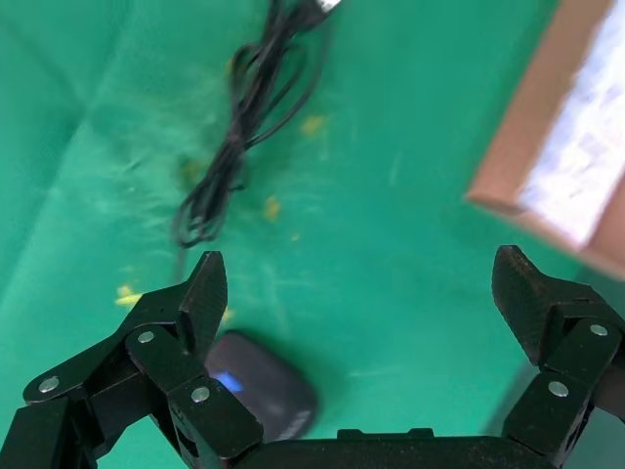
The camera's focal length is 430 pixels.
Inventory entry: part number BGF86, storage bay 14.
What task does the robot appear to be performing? Possibly picking up an object
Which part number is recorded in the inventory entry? The recorded part number is BGF86.
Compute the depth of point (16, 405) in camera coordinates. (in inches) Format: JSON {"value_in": 10.0}
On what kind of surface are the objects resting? A green, stained, cloth-like covering
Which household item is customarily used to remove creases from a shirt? A clothes iron
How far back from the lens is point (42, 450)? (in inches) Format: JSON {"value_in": 2.9}
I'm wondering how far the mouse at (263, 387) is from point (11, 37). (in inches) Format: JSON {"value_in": 9.9}
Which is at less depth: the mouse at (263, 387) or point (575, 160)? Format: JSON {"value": "mouse at (263, 387)"}
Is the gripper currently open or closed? Open
